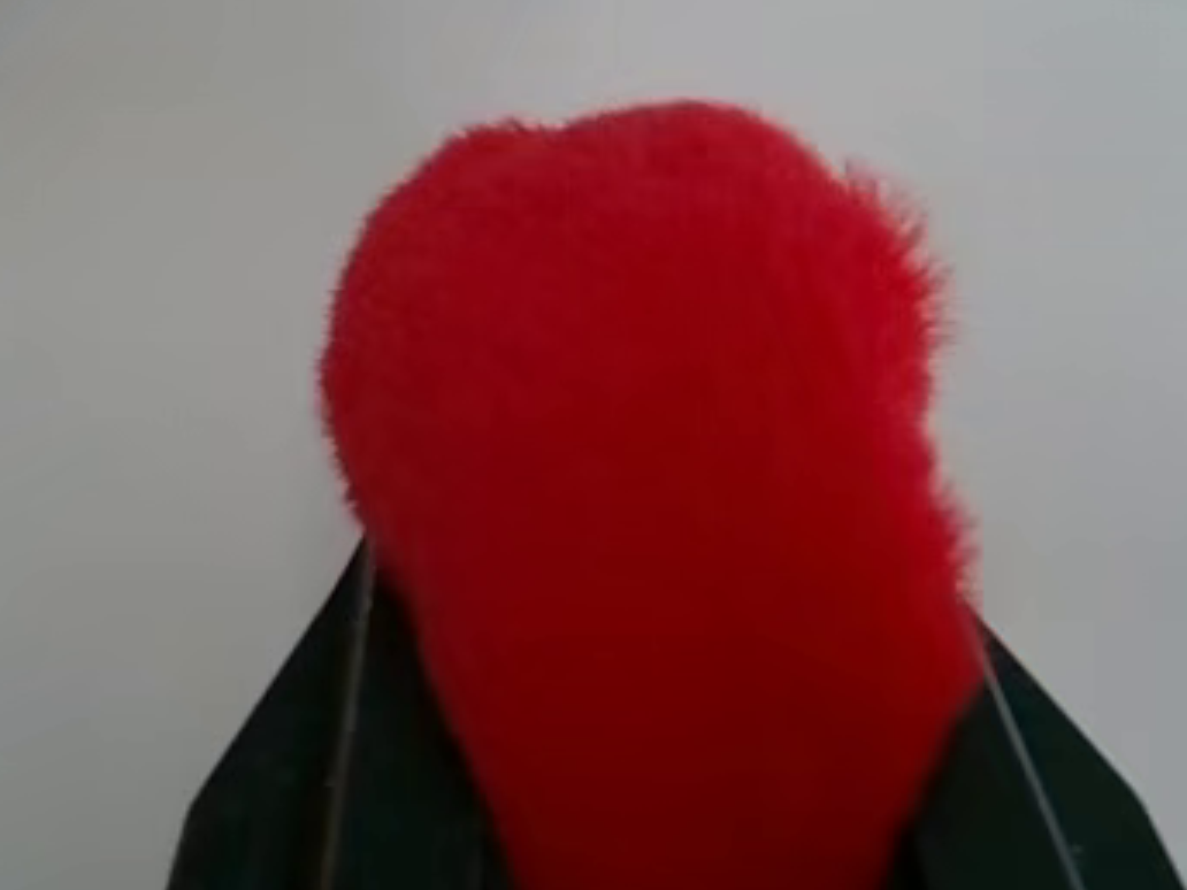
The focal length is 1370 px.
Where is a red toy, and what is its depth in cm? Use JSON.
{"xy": [629, 363], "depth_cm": 6.6}
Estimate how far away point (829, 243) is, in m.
0.069
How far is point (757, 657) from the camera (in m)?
0.062
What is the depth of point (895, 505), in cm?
6.5
